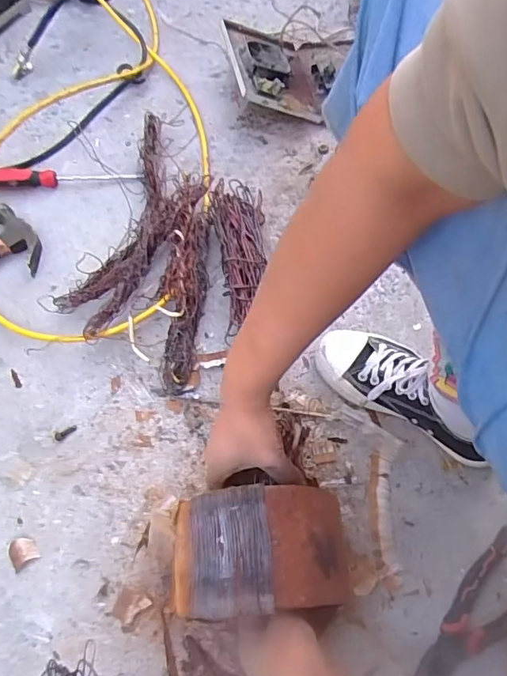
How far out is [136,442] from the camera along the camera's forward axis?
585 mm

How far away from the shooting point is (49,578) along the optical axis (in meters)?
0.507

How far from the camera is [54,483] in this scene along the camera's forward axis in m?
0.556

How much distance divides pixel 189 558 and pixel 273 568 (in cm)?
7.6

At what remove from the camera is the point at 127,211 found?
757 millimetres

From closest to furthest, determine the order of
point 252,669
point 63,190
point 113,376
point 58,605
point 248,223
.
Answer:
point 252,669 → point 58,605 → point 113,376 → point 248,223 → point 63,190

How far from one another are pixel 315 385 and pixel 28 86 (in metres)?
0.741

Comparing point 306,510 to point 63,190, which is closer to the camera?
point 306,510

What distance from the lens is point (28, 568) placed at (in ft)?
1.672

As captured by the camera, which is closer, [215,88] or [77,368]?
[77,368]

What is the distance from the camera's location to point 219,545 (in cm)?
39.1

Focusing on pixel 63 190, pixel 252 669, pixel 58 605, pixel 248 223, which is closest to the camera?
pixel 252 669

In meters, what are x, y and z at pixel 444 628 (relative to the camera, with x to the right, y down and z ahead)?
(0.196, 0.298, 0.480)

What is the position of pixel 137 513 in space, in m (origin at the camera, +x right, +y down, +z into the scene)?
(-0.131, 0.199, 0.544)

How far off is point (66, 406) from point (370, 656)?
44.2 cm

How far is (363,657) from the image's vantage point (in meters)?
0.478

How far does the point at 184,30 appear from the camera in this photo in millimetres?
993

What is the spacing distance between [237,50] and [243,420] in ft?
2.329

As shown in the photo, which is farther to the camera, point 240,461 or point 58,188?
point 58,188

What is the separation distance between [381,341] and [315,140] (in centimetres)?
42.2

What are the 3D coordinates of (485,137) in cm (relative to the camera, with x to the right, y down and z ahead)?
(9.8, -8.5, 21.1)

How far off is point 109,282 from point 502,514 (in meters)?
0.566

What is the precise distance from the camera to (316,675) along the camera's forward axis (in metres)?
0.332
